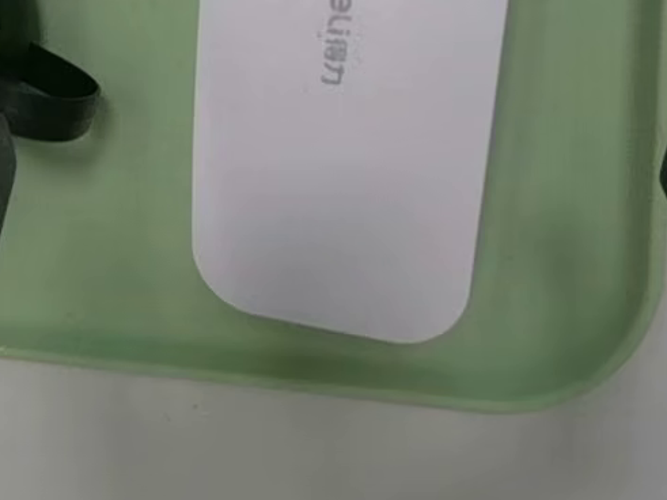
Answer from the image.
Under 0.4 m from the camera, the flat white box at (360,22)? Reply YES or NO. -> YES
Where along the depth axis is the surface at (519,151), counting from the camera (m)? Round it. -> The distance from the camera to the surface at (519,151) comes out to 0.19 m.
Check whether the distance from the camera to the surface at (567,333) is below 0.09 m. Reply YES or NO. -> NO
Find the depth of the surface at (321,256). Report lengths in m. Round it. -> The depth at the surface at (321,256) is 0.18 m.
